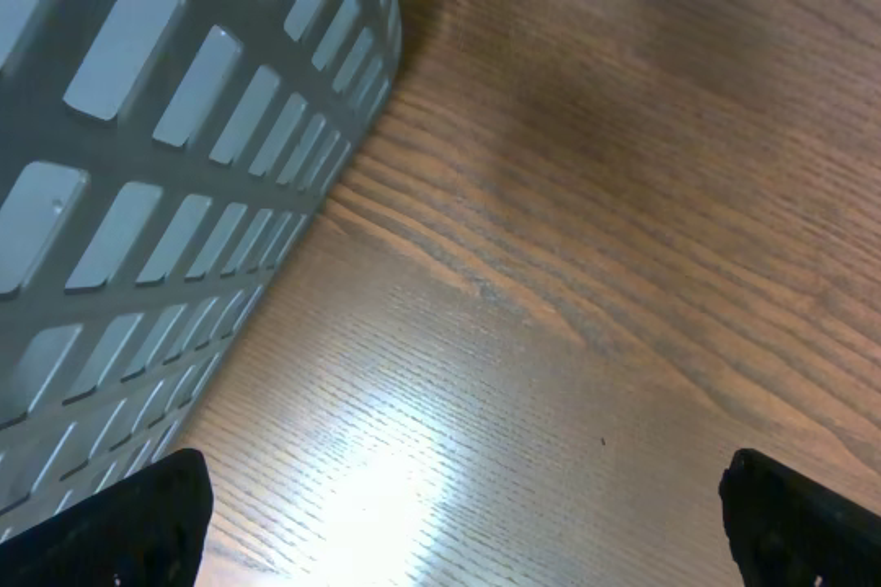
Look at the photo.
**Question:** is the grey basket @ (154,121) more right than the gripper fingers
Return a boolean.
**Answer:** False

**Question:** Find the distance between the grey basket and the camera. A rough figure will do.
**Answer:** 104 millimeters.

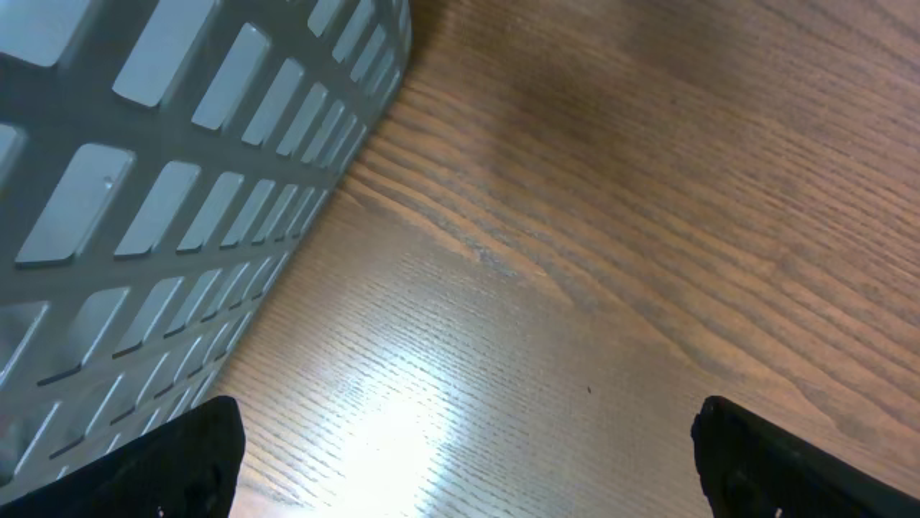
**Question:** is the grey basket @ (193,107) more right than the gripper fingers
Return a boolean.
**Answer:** False

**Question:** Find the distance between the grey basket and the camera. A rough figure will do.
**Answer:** 104 millimeters.

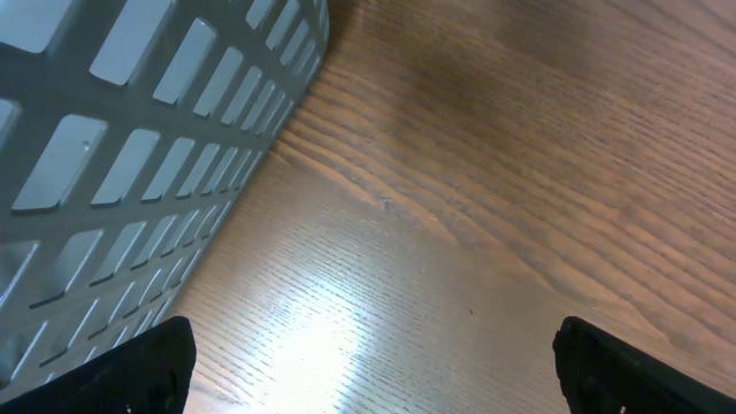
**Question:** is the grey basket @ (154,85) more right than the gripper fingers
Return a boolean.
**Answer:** False

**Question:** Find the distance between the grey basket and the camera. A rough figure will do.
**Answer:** 101 millimeters.

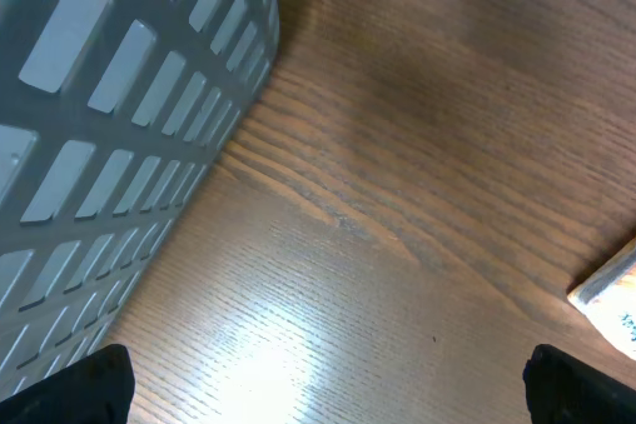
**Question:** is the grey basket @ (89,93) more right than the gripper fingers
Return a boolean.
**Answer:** False

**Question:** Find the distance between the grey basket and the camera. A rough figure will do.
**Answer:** 104 millimeters.

